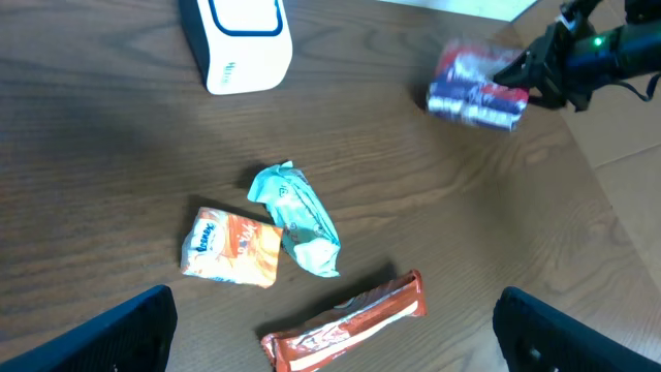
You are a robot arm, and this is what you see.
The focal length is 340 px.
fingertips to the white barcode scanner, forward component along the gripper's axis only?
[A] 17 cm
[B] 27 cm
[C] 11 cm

[B]

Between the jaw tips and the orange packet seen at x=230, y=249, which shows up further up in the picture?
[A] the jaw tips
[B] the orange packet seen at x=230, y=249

[B]

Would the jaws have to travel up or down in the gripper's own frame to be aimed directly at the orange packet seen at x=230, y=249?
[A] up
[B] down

[B]

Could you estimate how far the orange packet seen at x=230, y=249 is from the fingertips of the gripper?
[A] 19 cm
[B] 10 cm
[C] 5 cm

[A]

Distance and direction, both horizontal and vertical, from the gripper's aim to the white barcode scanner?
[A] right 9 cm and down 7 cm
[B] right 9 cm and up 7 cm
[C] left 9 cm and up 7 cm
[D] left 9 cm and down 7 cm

[C]

